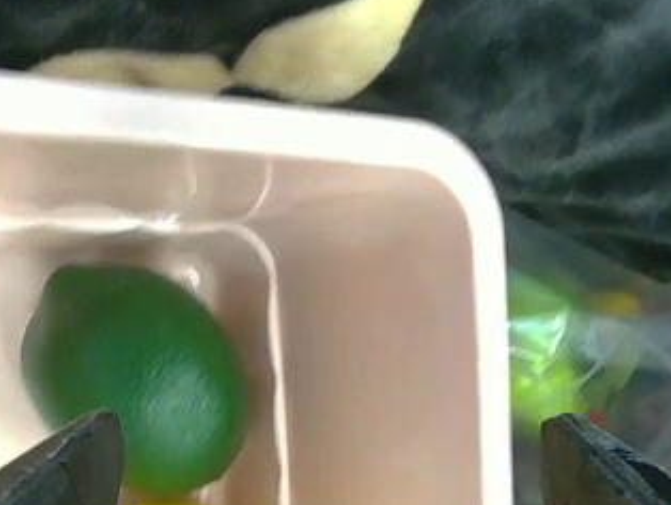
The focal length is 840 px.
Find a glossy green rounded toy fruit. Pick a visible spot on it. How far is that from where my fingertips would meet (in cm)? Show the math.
Where the fingertips would meet: at (332, 436), depth ≈ 14.9 cm
Glossy green rounded toy fruit: at (118, 339), depth ≈ 26.2 cm
Forward = object depth − fingertip depth = 26.2 − 14.9 = 11.3 cm
Right of the fingertips ≈ -6.6 cm
Down from the fingertips ≈ -1.6 cm
Straight-line distance = √(forward² + right² + down²) = √(11.3² + (-6.6)² + (-1.6)²) = 13.2 cm
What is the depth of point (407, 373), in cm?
25.4
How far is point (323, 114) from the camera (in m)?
0.206
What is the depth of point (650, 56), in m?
0.263
